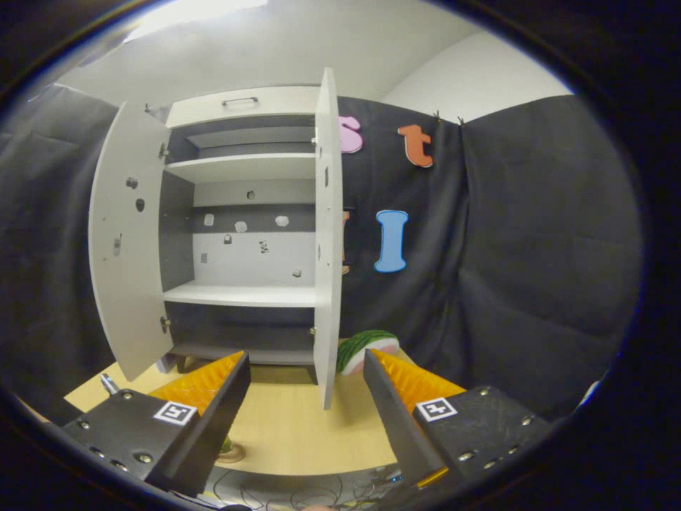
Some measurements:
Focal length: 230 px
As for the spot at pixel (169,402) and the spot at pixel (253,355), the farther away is the spot at pixel (253,355).
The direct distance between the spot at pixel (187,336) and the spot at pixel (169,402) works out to 80.3 centimetres.
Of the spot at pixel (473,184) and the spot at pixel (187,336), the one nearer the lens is the spot at pixel (187,336).
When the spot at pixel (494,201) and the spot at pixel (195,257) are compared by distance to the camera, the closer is the spot at pixel (195,257).
